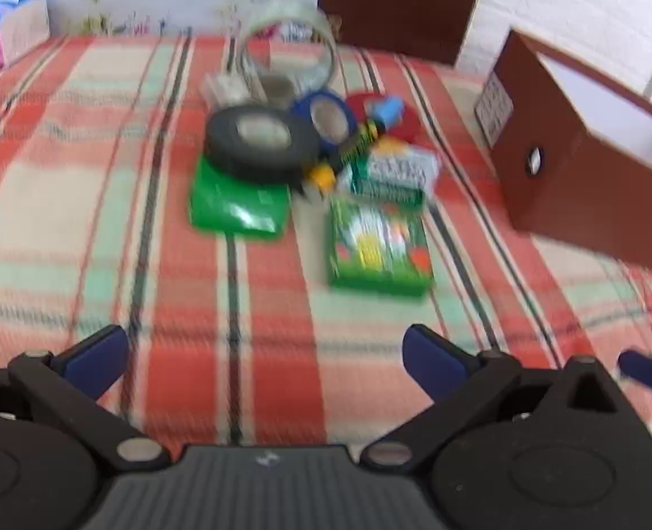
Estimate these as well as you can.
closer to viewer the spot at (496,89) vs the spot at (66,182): the spot at (66,182)
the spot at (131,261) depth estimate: 22 cm
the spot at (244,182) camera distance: 25 cm
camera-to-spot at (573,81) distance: 38 cm
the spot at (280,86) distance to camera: 32 cm
